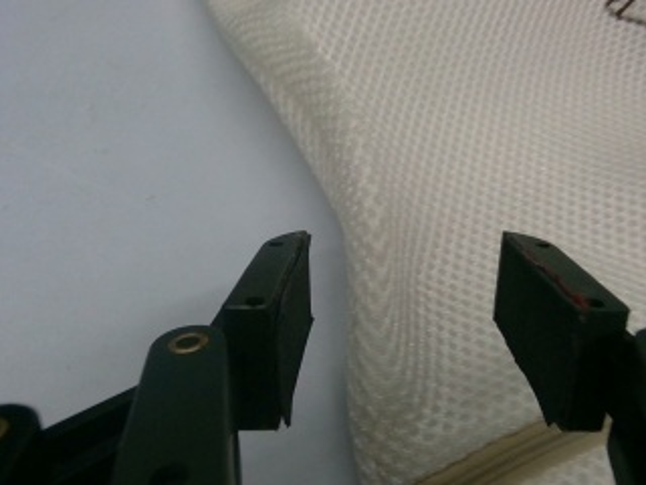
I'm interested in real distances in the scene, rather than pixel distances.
The direct distance between the spot at 85,336 and the spot at 437,435 works out to 11.1 cm.
The direct distance between the spot at 23,100 and the spot at 348,395 works out to 18.3 cm.
The direct distance between the spot at 562,197 and the spot at 402,257 works out to 7.2 cm.
The estimated depth of the spot at 628,136 from the camera is 17.2 cm.
As far as I can tell, the spot at 348,395 is 13.0 cm from the camera.
The z-distance from the camera to the spot at 85,336 is 14.4 cm.
Of the spot at 23,100 and the spot at 562,197, the more remote from the camera is the spot at 23,100.
The estimated depth of the spot at 437,435 from the camera is 10.3 cm.
